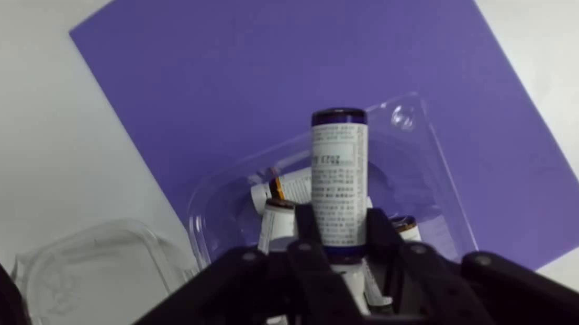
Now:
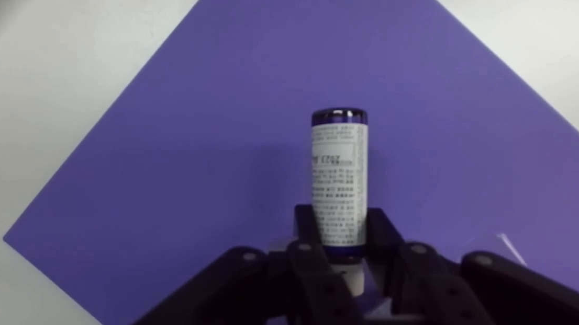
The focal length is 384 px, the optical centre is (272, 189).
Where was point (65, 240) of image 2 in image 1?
[113, 48]
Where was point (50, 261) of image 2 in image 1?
[97, 61]
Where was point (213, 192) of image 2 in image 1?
[231, 44]
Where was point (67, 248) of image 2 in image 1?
[112, 55]
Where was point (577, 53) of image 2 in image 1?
[534, 15]
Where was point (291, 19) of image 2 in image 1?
out of view
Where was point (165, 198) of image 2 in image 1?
[194, 38]
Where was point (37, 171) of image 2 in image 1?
out of view
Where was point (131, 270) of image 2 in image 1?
[153, 86]
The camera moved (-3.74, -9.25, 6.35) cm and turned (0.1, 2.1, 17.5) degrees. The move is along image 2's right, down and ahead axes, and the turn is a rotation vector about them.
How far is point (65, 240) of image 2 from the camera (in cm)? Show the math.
Match in image 1: (113, 48)
Lens distortion: small
Corrected for the turn = (113, 48) rotated by (-0.1, -2.1, -17.5) degrees = (61, 104)
Shift in y = 104 - 240 = -136 px
Pixels from centre = 104 - 189 = -85 px
Depth = (focal length * move down - pixels from centre * move ahead) / shift = (384 * (-9.25) - (-85) * 6.35) / (-136) = (-3552 - (-539.75)) / (-136) = -3012.25 / (-136) = 22.1 cm
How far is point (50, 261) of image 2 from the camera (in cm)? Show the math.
Match in image 1: (97, 61)
Lens distortion: small
Corrected for the turn = (97, 61) rotated by (-0.1, -2.1, -17.5) degrees = (49, 121)
Shift in y = 121 - 261 = -140 px
Pixels from centre = 121 - 189 = -68 px
Depth = (focal length * move down - pixels from centre * move ahead) / shift = (384 * (-9.25) - (-68) * 6.35) / (-140) = (-3552 - (-431.8)) / (-140) = -3120.2 / (-140) = 22.3 cm
